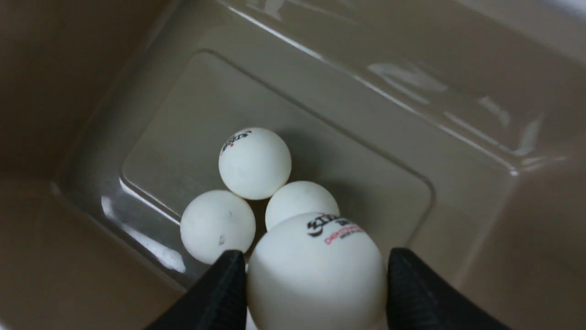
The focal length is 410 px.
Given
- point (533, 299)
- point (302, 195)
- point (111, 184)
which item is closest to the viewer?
point (533, 299)

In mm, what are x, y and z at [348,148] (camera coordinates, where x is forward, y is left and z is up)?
(248, -27, 14)

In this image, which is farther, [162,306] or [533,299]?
[162,306]

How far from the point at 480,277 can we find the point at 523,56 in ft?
0.369

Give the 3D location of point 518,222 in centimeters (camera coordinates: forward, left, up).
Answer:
(21.6, -11.2, -2.6)

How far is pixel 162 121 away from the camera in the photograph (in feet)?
0.871

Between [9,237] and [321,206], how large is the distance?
0.517 feet

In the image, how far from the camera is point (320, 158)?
24.9 centimetres

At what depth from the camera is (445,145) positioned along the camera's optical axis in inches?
9.47

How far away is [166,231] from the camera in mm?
253

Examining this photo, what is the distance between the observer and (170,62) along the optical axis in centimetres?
27.2

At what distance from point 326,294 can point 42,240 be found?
19.0 cm

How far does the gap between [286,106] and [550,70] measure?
141 millimetres

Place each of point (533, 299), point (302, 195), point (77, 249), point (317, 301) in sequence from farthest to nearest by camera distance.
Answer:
1. point (77, 249)
2. point (302, 195)
3. point (533, 299)
4. point (317, 301)

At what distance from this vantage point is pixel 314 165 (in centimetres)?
24.9

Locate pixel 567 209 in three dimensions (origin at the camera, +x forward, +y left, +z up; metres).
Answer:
(0.187, -0.119, -0.016)

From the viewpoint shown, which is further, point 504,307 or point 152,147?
point 152,147

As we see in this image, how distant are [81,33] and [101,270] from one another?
134mm

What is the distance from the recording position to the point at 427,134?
24.3 centimetres

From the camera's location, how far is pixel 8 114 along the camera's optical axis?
22.6 cm

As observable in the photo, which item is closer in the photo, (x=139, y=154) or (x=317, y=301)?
(x=317, y=301)

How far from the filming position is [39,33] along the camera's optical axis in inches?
8.64

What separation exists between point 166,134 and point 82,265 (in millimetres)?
90
